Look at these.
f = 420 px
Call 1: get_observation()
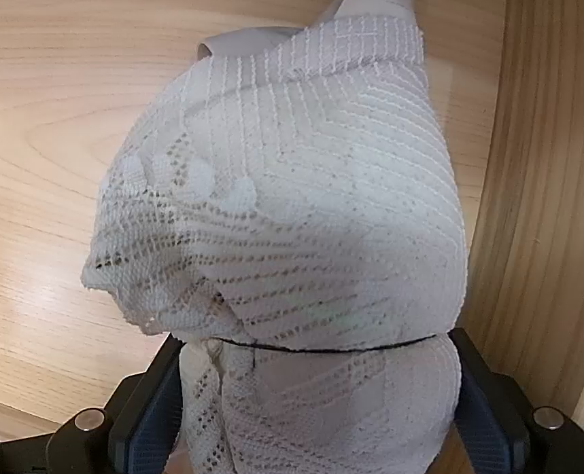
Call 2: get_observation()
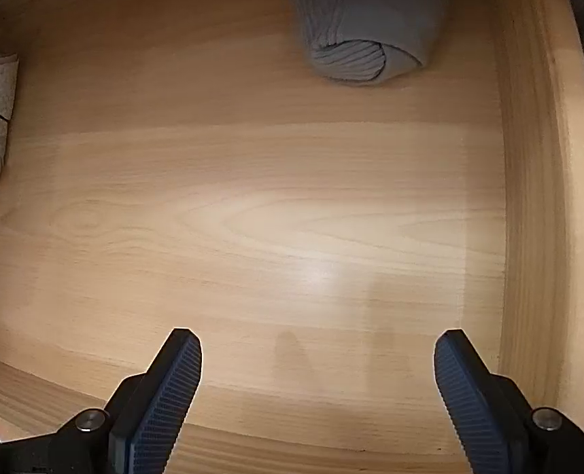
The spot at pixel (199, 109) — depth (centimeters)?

21.7 cm

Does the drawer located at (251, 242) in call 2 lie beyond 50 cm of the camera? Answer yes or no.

no

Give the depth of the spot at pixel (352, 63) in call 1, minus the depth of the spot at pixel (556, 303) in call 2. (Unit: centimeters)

-2.7 cm

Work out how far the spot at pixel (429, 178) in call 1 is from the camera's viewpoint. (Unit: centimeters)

8.2 cm

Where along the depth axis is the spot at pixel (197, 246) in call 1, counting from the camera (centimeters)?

8.0 cm

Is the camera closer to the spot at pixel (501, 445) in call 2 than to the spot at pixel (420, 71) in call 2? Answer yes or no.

yes

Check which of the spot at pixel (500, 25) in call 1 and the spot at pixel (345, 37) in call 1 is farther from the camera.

the spot at pixel (500, 25) in call 1

